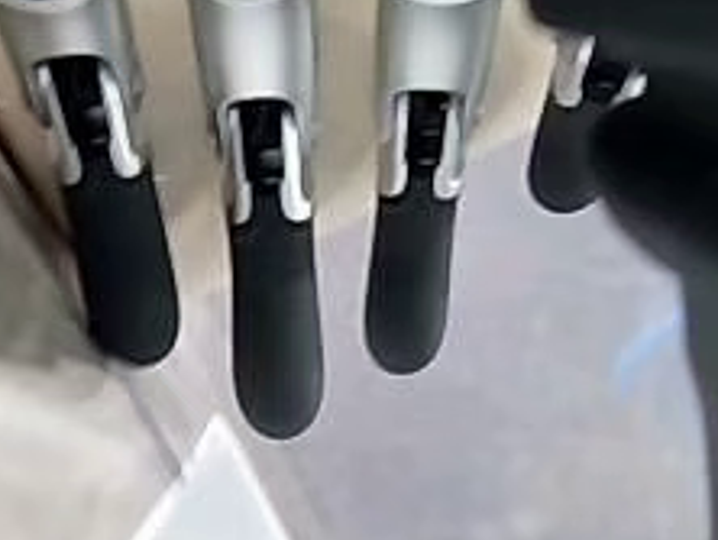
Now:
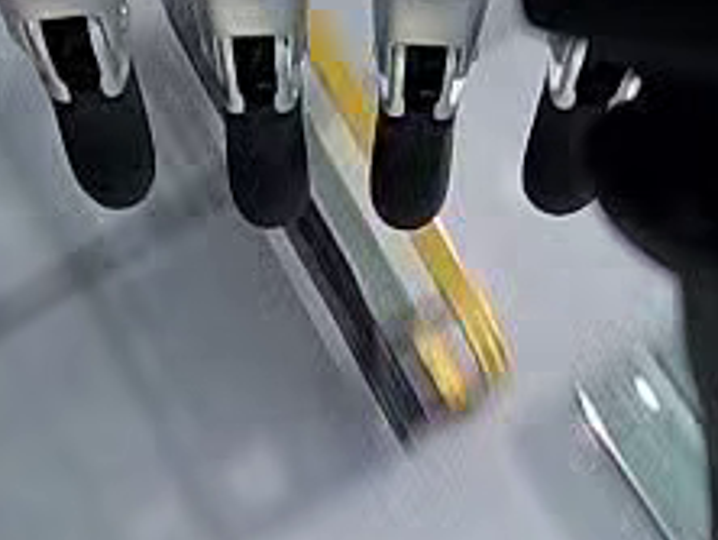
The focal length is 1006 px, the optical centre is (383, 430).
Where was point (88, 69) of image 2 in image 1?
on the gripper
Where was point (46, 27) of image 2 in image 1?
on the gripper
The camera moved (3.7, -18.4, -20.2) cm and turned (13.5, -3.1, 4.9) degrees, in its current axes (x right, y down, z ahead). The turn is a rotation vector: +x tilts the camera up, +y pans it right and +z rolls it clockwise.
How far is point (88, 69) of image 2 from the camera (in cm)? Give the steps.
Same point in image 1: it moves with the camera, so can't triangulate
Estimated depth: about 15.6 cm
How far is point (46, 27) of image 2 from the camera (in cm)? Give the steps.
Same point in image 1: it moves with the camera, so can't triangulate
Estimated depth: about 14.4 cm
